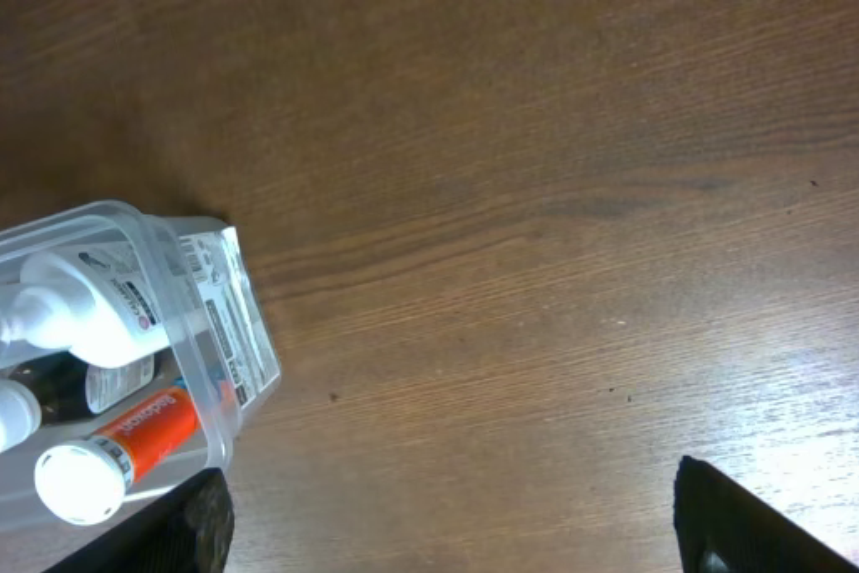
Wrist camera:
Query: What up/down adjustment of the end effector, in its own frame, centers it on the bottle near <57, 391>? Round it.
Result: Down 0.08 meters
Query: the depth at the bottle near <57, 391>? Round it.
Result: 0.26 meters
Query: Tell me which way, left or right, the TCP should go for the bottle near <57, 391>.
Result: Left
